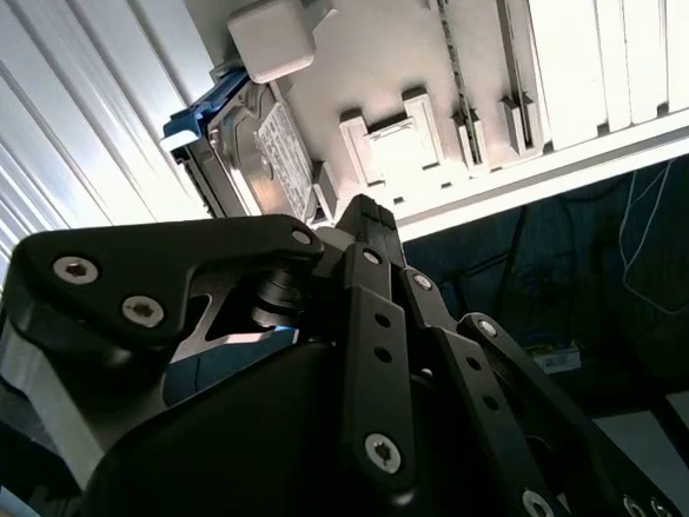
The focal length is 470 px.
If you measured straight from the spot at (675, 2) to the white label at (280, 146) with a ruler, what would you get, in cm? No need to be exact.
27 cm

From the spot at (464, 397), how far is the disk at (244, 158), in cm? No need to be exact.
17 cm

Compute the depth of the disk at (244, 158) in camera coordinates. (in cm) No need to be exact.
22 cm

